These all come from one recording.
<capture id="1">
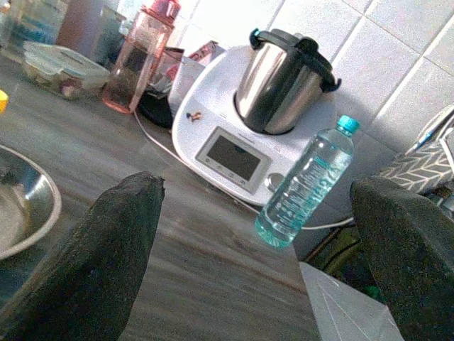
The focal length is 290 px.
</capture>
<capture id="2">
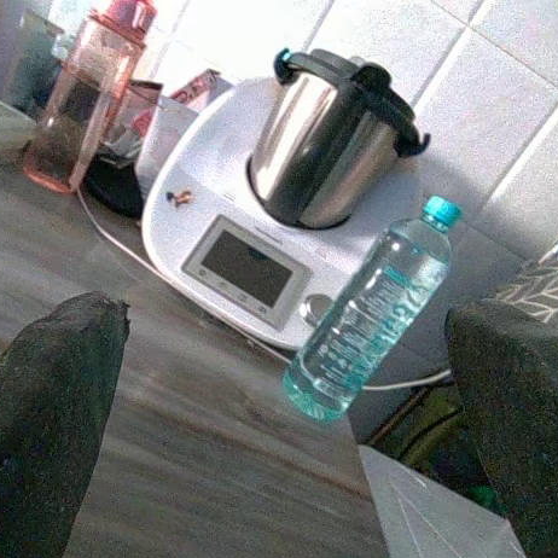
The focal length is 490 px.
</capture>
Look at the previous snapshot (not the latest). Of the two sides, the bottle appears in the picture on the right.
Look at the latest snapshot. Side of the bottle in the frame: right.
